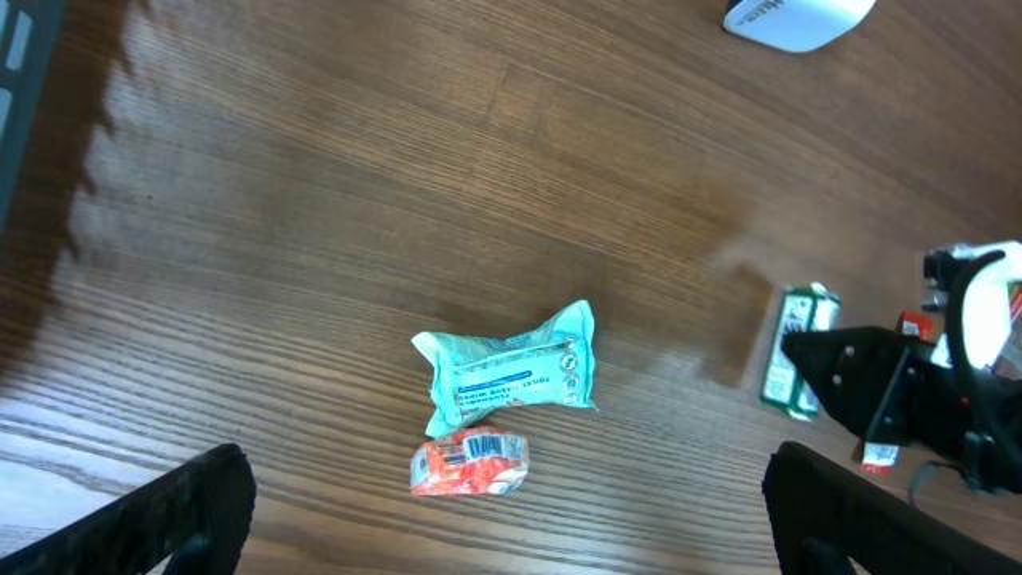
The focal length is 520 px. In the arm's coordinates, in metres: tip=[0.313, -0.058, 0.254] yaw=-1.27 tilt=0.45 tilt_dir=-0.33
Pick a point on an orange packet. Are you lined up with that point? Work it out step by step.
Orange packet: pixel (470, 463)
Where the gripper would land: (403, 300)
Gap right in the picture ≈ 0.037 m
Gap up in the picture ≈ -0.100 m
Picture right, in the arm's axes = (cos(yaw), sin(yaw)) = (cos(-1.27), sin(-1.27)) = (0.296, -0.955)
Picture up, in the arm's axes = (-sin(yaw), cos(yaw)) = (0.955, 0.296)
Move = gap right × picture right + gap up × picture up = 0.037 × (0.296, -0.955) + (-0.100) × (0.955, 0.296) = (-0.085, -0.065) m
Target = tip + move = (0.313, -0.058) + (-0.085, -0.065) = (0.228, -0.123) m
Length of the move = √((-0.085)² + (-0.065)²) = 0.107 m
Lined up (within 0.02 m)? 0.107 ≥ 0.02, so no
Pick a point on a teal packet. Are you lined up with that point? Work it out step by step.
Teal packet: pixel (530, 368)
Where the gripper would land: (403, 300)
Gap right in the picture ≈ 0.076 m
Gap up in the picture ≈ -0.040 m
Picture right, in the arm's axes = (cos(yaw), sin(yaw)) = (cos(-1.27), sin(-1.27)) = (0.296, -0.955)
Picture up, in the arm's axes = (-sin(yaw), cos(yaw)) = (0.955, 0.296)
Move = gap right × picture right + gap up × picture up = 0.076 × (0.296, -0.955) + (-0.040) × (0.955, 0.296) = (-0.016, -0.084) m
Target = tip + move = (0.313, -0.058) + (-0.016, -0.084) = (0.297, -0.142) m
Length of the move = √((-0.016)² + (-0.084)²) = 0.086 m
Lined up (within 0.02 m)? 0.086 ≥ 0.02, so no
